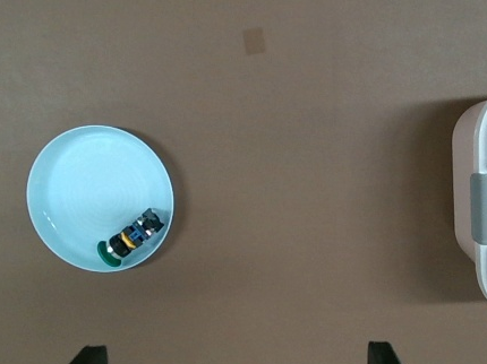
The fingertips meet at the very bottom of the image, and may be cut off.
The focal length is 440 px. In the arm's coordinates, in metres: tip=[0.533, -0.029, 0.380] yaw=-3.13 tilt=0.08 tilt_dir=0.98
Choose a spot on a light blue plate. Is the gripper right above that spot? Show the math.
Light blue plate: pixel (97, 175)
Spot straight below the gripper: (275, 187)
Gap right in the picture: about -0.223 m
Gap up in the picture: about 0.019 m
Picture right, in the arm's axes = (cos(yaw), sin(yaw)) = (cos(-3.13), sin(-3.13)) = (-1.000, -0.012)
Picture up, in the arm's axes = (-sin(yaw), cos(yaw)) = (0.012, -1.000)
Move = gap right * picture right + gap up * picture up = -0.223 * (-1.000, -0.012) + 0.019 * (0.012, -1.000) = (0.223, -0.016) m
Target = tip + move = (0.533, -0.029) + (0.223, -0.016) = (0.756, -0.045) m
Distance to move = sqrt(0.223^2 + (-0.016)^2) = 0.224 m
Lined up (within 0.02 m)? 0.224 >= 0.02, so no
